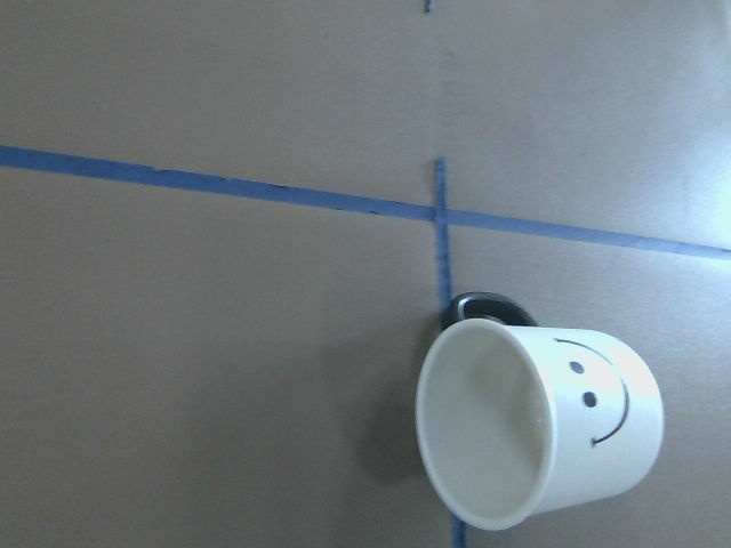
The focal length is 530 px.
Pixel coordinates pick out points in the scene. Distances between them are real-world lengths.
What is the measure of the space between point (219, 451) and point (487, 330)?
144mm

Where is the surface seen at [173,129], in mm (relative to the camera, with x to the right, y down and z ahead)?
(-104, -79, 286)

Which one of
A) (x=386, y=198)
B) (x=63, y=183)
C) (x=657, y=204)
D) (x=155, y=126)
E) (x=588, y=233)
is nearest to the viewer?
(x=63, y=183)

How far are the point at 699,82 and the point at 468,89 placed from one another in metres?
0.295

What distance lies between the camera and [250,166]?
0.992 ft

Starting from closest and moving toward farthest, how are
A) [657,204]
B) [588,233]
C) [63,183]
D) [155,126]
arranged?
[63,183] → [155,126] → [588,233] → [657,204]

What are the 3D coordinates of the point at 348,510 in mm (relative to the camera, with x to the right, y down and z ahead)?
(-9, 124, 280)

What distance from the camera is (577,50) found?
45.0cm

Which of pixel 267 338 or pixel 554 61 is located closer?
pixel 267 338

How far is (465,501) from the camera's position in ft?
0.835

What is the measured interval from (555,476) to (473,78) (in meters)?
0.286

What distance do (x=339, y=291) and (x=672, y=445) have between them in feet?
0.888

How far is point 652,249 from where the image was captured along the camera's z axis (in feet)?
1.405

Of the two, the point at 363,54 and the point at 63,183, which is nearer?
the point at 63,183

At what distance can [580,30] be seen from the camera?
0.460 metres

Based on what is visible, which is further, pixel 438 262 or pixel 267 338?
pixel 438 262

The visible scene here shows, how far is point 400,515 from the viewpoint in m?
0.293

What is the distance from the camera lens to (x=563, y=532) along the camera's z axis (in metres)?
0.319

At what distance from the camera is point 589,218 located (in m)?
0.403

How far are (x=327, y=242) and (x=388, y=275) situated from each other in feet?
0.147

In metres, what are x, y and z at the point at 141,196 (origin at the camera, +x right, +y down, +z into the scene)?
(-0.114, -0.040, 0.269)

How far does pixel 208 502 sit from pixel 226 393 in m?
0.051

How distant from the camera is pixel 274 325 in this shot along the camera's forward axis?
0.284 m
